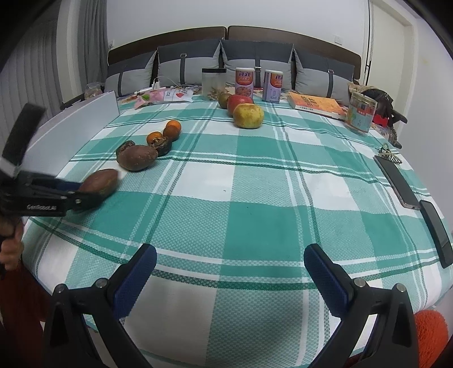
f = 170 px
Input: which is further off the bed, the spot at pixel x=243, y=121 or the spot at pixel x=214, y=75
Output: The spot at pixel x=214, y=75.
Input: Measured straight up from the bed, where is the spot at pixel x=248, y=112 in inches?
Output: 1.5 inches.
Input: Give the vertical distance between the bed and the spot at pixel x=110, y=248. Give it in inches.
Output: 0.0 inches.
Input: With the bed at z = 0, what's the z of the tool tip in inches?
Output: 1.2 inches.
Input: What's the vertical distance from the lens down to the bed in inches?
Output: 5.8 inches.
